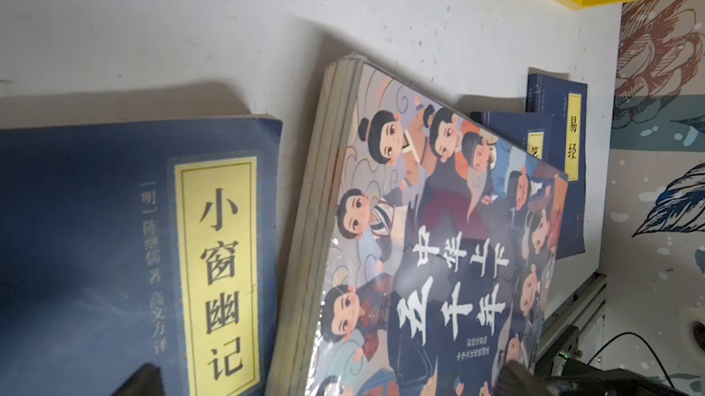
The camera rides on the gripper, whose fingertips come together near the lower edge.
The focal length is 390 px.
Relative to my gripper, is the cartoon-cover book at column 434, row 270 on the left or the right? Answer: Confirmed: right.
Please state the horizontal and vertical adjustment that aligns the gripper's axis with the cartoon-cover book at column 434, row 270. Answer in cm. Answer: Move the gripper 5.9 cm to the right and 5.4 cm down.
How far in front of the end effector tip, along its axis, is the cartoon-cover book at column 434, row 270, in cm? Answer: Roughly 9.8 cm.
